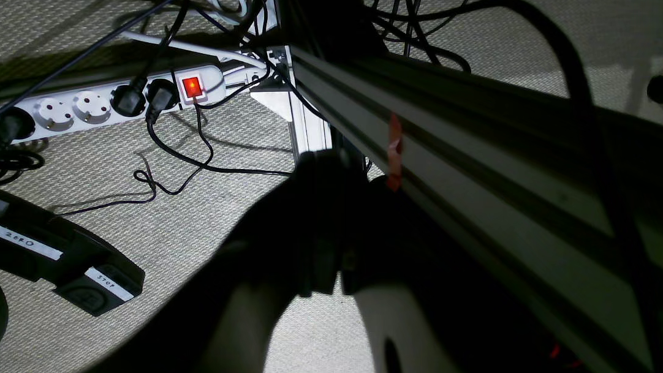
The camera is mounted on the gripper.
Report the point-to-point distance between the black labelled pedal box seen at x=48, y=252 and the white power strip seen at x=90, y=103. Give it in centimetres.
27.8cm
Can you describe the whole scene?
The camera looks at a grey, textured floor covering with a white power strip and tangled black cables on the left. A black device with white labels lies below the strip, and a long ridged panel runs diagonally down the right side. A dark, out-of-focus shape, probably the gripper, fills the bottom centre.
Between the black labelled pedal box seen at x=48, y=252 and the white power strip seen at x=90, y=103, what's closest to the camera?
the white power strip
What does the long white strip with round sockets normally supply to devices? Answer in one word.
Electricity
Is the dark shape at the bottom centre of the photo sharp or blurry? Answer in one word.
Blurry
